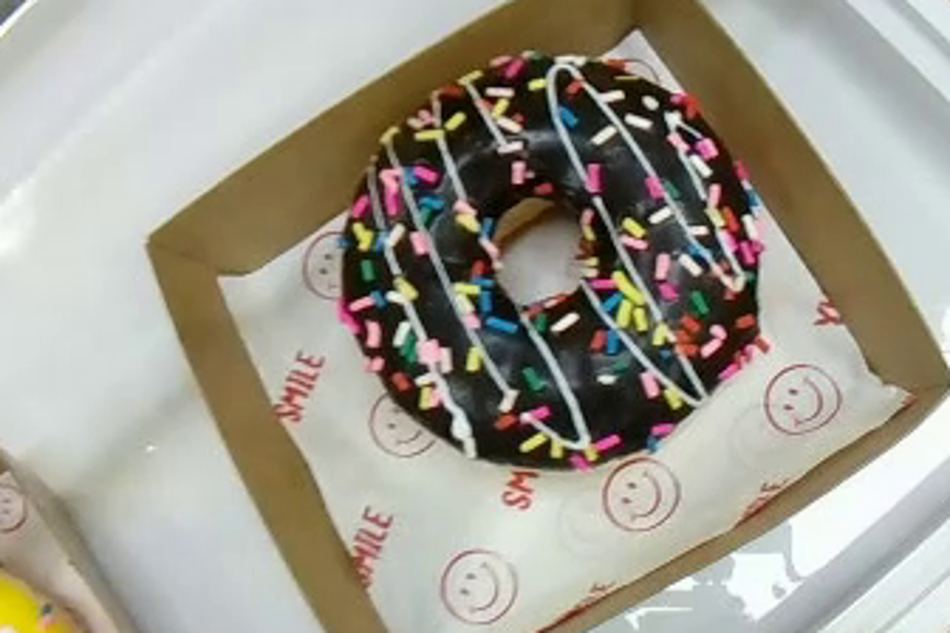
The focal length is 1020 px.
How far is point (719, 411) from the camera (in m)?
0.232
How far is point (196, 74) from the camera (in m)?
0.278
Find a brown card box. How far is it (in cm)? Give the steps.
Position in the image: (281, 196)
Edges: (249, 494), (819, 159)
Span in pixels = sqrt((819 - 249)**2 + (494 - 159)**2) = 661 px
Real span ~ 14.9 cm
Depth = focal length * real span / span in pixels = 1020 * 14.9 / 661 = 23.0 cm
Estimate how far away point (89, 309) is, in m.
0.272
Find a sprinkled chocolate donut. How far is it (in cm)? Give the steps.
Position in the image: (575, 380)
Edges: (343, 261), (756, 261)
Span in pixels = 756 - 343 = 413 px
Real span ~ 9.0 cm
Depth = focal length * real span / span in pixels = 1020 * 9.0 / 413 = 22.2 cm
